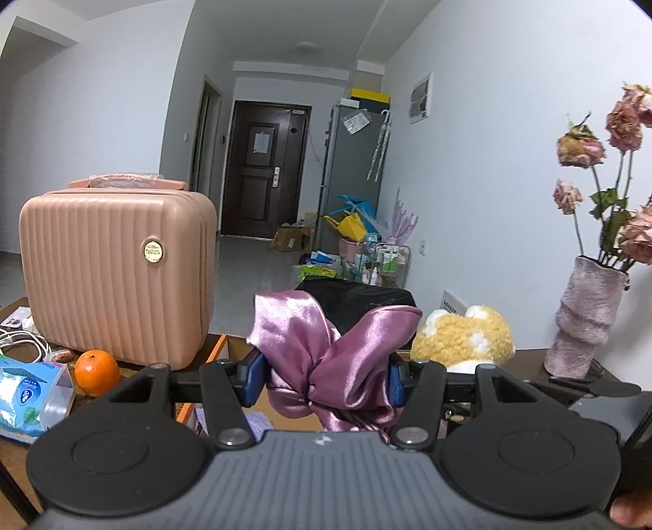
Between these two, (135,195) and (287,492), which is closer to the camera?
(287,492)

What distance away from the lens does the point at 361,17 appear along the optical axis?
6.989 feet

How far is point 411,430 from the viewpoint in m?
0.06

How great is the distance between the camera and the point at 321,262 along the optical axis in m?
2.84

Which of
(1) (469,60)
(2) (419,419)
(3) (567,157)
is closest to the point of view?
(2) (419,419)

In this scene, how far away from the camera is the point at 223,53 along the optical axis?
297.8 cm

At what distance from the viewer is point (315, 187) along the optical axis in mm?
4568

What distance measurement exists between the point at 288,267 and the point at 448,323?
133.88 inches

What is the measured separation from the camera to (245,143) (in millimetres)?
4241

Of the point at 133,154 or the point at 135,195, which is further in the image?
the point at 133,154

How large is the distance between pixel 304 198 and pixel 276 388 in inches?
183.02

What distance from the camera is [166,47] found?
183.2 cm

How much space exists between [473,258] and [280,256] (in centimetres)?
299.6

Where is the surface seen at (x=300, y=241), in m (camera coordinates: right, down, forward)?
(-0.329, -0.442, 4.203)

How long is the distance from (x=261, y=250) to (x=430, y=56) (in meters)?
3.15

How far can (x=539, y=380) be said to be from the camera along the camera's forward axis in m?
0.45

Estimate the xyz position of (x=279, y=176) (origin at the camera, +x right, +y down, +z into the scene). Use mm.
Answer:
(-684, -1466, 4456)

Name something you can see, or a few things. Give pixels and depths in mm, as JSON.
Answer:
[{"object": "satin bow", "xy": [326, 359], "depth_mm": 123}]
